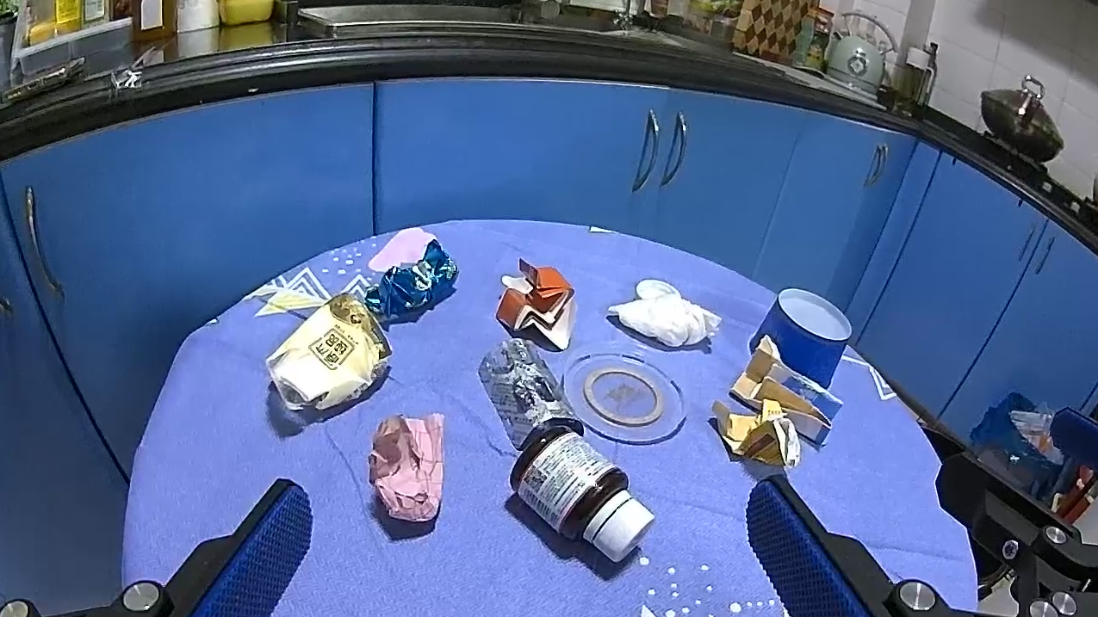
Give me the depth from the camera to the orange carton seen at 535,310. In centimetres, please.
Roughly 38.5 centimetres.
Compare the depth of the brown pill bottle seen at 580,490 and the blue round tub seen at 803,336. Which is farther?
The blue round tub is the more distant one.
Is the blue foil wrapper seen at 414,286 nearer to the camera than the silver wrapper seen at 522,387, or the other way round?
Going with the silver wrapper.
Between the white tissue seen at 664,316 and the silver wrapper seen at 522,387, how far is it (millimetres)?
Approximately 143 millimetres.
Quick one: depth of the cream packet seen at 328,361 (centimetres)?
Estimated at 30.7 centimetres.
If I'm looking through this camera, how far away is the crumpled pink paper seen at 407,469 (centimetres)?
Looks like 25.4 centimetres.
